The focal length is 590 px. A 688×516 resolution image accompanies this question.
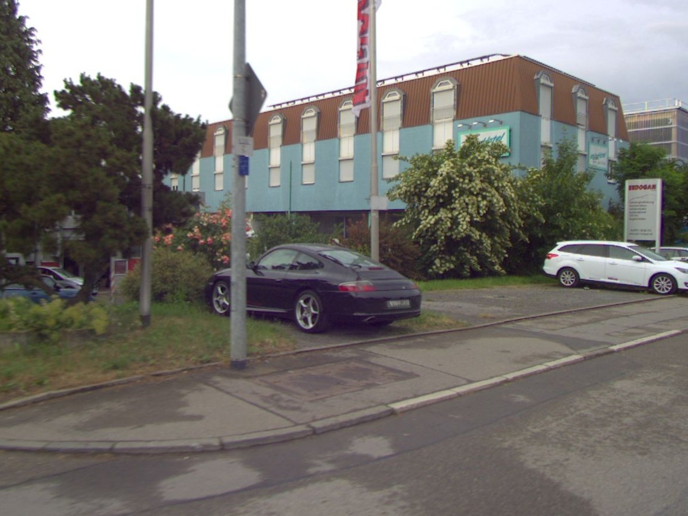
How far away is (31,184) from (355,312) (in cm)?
453

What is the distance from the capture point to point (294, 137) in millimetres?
43173

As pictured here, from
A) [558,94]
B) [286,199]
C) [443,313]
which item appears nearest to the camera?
[443,313]

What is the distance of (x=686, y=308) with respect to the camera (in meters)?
14.1

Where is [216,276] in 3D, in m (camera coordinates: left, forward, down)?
(2.33, 10.50, 0.34)

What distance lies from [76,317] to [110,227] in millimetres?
1059

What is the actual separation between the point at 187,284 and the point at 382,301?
14.8 ft

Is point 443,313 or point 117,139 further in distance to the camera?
point 443,313

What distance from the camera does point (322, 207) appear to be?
4127cm

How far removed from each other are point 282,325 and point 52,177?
3.76 m

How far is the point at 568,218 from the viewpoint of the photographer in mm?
23033

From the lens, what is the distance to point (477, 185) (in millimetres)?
20385

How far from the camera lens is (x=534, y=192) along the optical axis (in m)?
23.8

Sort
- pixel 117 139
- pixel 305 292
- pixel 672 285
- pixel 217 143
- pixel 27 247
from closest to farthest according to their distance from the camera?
pixel 27 247 → pixel 117 139 → pixel 305 292 → pixel 672 285 → pixel 217 143

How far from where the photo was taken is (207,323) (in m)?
8.12

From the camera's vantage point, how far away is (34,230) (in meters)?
6.63

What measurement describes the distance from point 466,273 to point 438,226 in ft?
7.19

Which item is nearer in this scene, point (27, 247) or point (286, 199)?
point (27, 247)

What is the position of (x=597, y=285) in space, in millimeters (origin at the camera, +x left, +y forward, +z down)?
(-7949, 19798, 819)

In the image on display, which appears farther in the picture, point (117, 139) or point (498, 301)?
point (498, 301)

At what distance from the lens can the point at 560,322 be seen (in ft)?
35.6

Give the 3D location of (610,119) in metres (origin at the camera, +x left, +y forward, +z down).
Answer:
(-16.89, 39.70, -8.61)

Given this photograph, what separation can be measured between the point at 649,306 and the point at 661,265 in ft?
15.0
